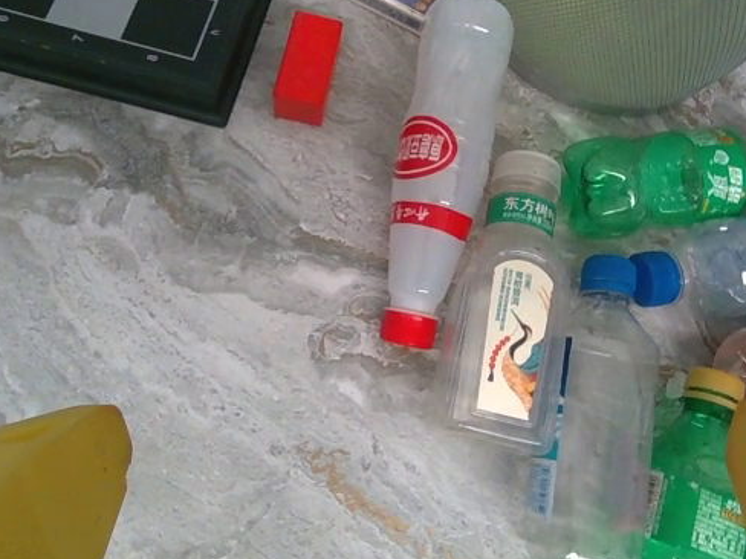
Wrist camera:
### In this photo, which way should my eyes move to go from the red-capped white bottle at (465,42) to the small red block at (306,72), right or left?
left

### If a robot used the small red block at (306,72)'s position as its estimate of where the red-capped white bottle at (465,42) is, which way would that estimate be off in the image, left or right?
left

